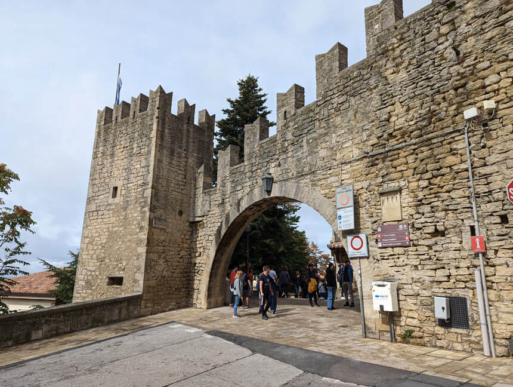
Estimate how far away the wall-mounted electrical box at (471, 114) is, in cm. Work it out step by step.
Edge pixels: (463, 116), (478, 111)
Physical span ≈ 22.8 cm
Span in pixels = sqrt((478 - 463)^2 + (116 - 111)^2) = 16 px
Focal length ≈ 340 px
Distance = focal length * physical span / span in pixels = 340 * 22.8 / 16 = 484.5 cm
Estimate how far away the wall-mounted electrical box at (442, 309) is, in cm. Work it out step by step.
Edge pixels: (441, 296), (442, 319)
Physical span ≈ 32.6 cm
Span in pixels = sqrt((442 - 441)^2 + (319 - 296)^2) = 23 px
Distance = focal length * physical span / span in pixels = 340 * 32.6 / 23 = 481.9 cm
